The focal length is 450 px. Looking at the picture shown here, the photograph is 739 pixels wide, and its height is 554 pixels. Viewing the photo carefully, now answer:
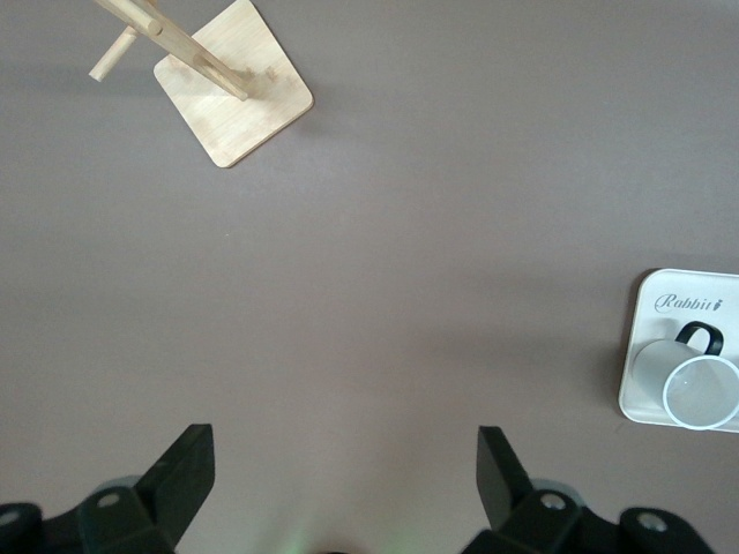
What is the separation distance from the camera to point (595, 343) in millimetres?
623

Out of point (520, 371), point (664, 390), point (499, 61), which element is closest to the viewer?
point (664, 390)

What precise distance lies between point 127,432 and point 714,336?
2.793 ft

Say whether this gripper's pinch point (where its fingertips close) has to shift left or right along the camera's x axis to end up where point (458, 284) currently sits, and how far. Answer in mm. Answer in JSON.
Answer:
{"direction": "right", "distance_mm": 129}

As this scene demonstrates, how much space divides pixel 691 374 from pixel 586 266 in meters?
0.202

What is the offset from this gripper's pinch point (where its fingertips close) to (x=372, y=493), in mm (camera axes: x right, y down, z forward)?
(9, 259, 513)

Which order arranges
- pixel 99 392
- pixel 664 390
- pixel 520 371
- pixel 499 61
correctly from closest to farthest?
1. pixel 664 390
2. pixel 499 61
3. pixel 520 371
4. pixel 99 392

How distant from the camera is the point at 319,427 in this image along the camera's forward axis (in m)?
0.665

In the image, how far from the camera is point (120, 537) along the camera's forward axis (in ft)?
0.289

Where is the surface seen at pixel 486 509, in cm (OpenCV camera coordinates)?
(3.5, 7.0, 13.7)

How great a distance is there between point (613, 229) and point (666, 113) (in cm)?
15.8

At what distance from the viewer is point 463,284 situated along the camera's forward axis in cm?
62.0

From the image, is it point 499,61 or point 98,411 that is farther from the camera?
point 98,411

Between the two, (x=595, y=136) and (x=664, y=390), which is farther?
(x=595, y=136)

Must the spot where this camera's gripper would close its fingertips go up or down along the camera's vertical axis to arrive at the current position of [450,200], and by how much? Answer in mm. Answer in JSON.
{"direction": "up", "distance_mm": 172}

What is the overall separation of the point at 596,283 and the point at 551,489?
1.858 feet

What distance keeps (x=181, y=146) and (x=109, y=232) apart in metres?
0.166

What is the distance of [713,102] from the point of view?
1.854ft

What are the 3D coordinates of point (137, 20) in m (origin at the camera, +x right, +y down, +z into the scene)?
(-0.150, -0.168, 0.284)

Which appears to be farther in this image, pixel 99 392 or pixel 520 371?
pixel 99 392

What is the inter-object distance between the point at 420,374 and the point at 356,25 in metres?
0.478

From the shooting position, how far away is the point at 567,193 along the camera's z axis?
23.36 inches

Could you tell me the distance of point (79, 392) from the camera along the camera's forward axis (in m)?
0.680

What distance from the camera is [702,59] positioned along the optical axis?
55.8cm

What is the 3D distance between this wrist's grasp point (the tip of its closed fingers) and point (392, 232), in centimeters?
47.1

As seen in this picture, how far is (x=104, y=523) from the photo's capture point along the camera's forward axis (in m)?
0.097

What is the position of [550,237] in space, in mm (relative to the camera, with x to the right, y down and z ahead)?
(239, -61, 604)
